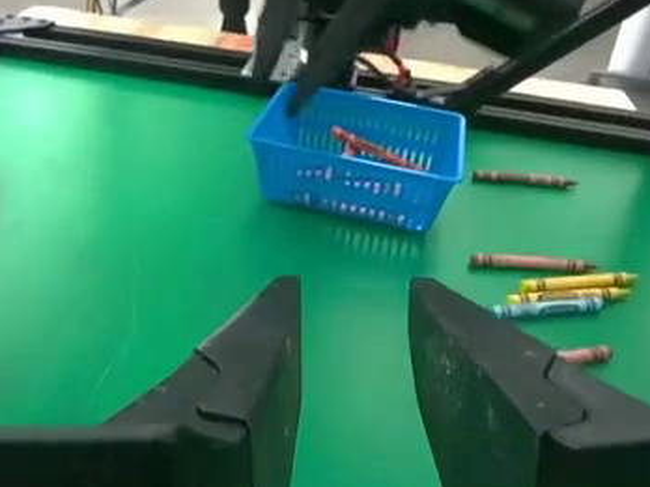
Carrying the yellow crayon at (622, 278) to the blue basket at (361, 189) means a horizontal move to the left in the frame.
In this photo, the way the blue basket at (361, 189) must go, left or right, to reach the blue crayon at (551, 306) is right.
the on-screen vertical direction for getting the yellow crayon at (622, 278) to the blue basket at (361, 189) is up
